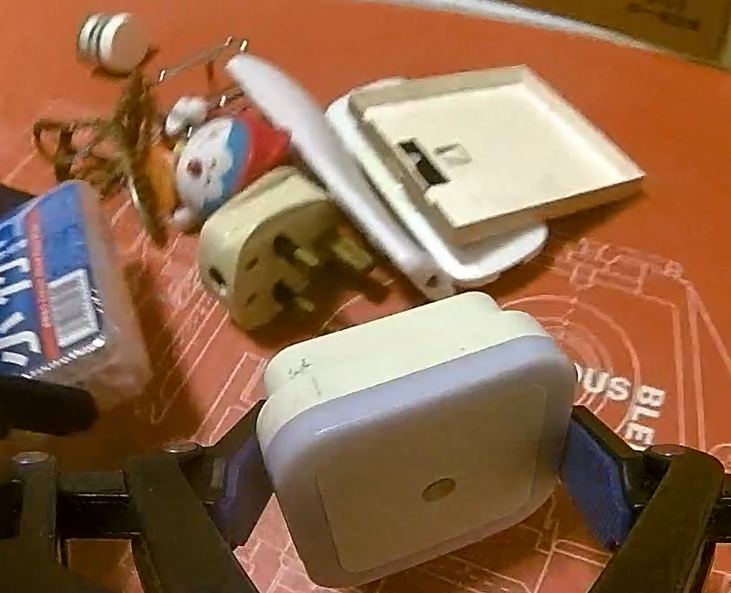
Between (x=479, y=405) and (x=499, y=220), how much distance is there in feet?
0.41

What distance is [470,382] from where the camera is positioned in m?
0.10

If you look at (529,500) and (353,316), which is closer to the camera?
(529,500)

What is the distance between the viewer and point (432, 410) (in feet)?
0.34

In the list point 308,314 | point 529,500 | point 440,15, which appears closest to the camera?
point 529,500

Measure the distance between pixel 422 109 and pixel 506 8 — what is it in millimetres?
105

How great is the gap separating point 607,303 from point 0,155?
1.039 feet

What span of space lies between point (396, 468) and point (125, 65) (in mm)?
318

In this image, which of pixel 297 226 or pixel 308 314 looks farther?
pixel 308 314

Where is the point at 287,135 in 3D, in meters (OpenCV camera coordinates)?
(-0.028, -0.057, 0.236)

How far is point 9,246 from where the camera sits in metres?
0.21

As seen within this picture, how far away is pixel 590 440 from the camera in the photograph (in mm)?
110

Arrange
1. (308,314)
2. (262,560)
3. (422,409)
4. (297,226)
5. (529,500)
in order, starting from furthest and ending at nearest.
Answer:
(308,314) > (297,226) > (262,560) > (529,500) > (422,409)

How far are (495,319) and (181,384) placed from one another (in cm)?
15.3

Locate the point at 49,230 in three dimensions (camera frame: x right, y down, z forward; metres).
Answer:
(-0.108, -0.021, 0.212)

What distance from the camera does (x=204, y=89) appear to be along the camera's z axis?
332mm

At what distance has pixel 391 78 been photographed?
312 mm

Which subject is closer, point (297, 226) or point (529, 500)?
point (529, 500)

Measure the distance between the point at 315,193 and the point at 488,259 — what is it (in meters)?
0.06

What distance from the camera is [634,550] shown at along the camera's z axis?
0.07 m

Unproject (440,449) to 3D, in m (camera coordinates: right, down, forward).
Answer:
(0.012, 0.025, 0.110)

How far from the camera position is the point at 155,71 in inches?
13.76

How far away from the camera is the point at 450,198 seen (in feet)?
0.75
